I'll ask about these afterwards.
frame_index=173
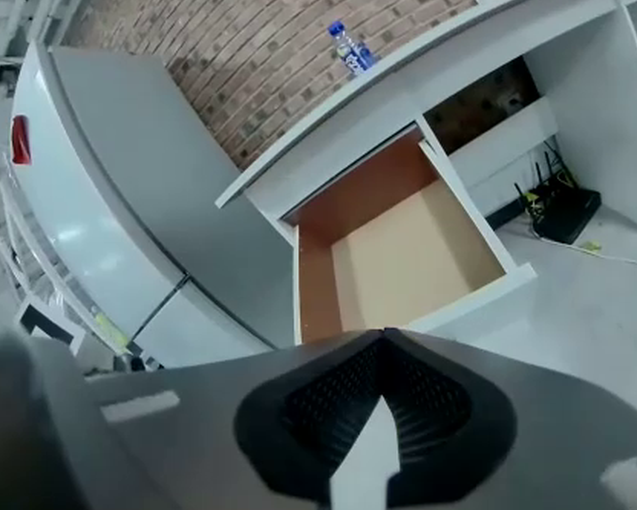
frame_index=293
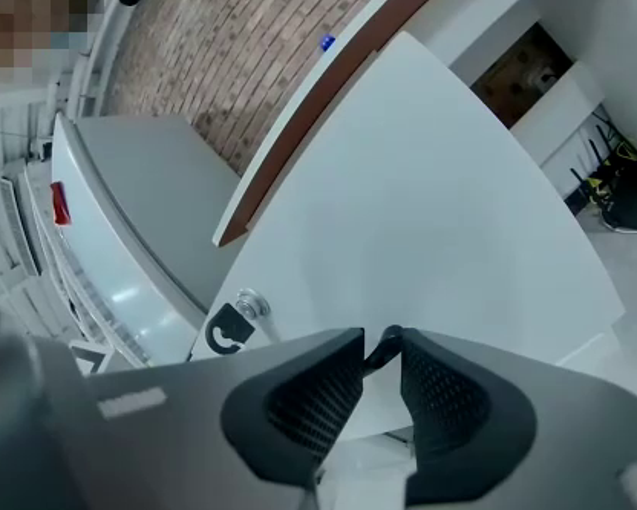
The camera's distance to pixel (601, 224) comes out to 0.363 metres.
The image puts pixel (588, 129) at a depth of 0.321 metres.
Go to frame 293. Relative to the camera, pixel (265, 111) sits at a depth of 0.824 metres.
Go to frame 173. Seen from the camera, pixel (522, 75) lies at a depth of 0.458 metres.
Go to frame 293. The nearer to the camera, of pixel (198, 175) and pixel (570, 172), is pixel (570, 172).
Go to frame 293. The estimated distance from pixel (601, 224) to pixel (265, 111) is 1.253 metres.
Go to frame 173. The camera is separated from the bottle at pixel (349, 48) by 0.412 metres.
